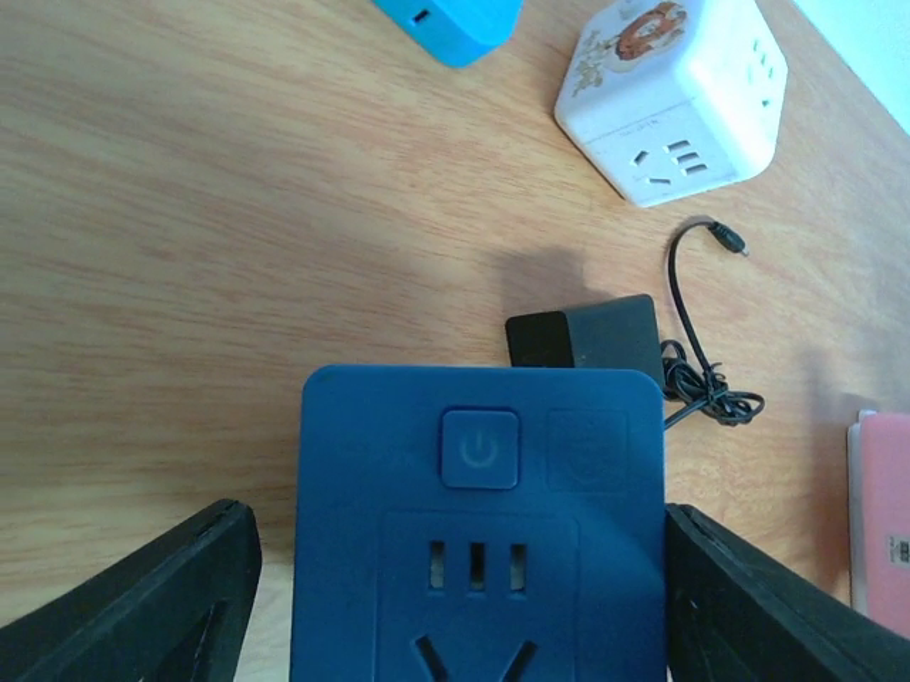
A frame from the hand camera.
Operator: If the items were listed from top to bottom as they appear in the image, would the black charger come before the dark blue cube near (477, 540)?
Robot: Yes.
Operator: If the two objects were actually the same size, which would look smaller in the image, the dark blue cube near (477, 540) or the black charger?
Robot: The black charger.
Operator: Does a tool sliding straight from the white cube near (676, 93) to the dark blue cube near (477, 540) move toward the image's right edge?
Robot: No.
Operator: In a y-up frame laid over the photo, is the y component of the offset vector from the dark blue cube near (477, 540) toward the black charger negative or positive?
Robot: Positive.
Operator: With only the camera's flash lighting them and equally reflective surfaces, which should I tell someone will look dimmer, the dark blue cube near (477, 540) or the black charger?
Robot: The black charger.
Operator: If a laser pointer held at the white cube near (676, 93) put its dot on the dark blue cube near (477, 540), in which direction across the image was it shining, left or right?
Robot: Left.
